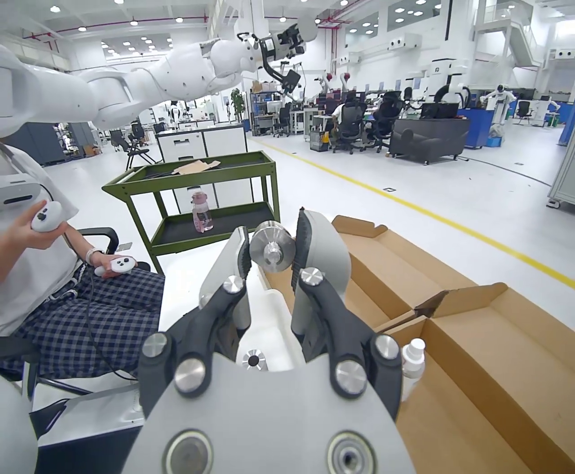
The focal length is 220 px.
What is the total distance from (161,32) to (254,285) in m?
7.863

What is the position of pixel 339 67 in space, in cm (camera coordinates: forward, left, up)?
(572.7, -169.1, 438.2)

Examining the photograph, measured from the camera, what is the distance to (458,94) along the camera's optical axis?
114.54 inches

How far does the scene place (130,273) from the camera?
69.5 centimetres

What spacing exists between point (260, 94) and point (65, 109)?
6.440 meters

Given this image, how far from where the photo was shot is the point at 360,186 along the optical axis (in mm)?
2616

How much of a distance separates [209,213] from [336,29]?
22.846 feet

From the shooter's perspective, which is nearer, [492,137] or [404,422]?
[404,422]

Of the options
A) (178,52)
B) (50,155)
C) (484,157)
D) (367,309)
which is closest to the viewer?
(367,309)

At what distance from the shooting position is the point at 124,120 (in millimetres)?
506

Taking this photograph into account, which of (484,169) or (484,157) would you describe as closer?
(484,169)

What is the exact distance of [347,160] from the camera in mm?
3695

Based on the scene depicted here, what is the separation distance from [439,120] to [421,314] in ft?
11.575

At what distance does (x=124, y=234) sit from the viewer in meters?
2.085

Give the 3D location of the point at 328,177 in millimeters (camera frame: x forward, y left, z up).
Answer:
(3014, -695, 691)

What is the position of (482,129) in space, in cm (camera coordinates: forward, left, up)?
(328.8, -342.1, 159.9)

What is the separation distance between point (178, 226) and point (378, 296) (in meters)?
1.173

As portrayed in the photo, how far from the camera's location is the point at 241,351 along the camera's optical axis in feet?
1.341

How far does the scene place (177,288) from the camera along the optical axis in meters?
0.576

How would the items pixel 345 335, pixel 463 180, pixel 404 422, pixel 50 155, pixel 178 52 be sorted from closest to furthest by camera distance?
pixel 345 335, pixel 404 422, pixel 178 52, pixel 463 180, pixel 50 155

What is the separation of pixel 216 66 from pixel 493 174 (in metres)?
3.580

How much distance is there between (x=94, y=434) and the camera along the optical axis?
0.467m

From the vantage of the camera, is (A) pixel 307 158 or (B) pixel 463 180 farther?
(A) pixel 307 158
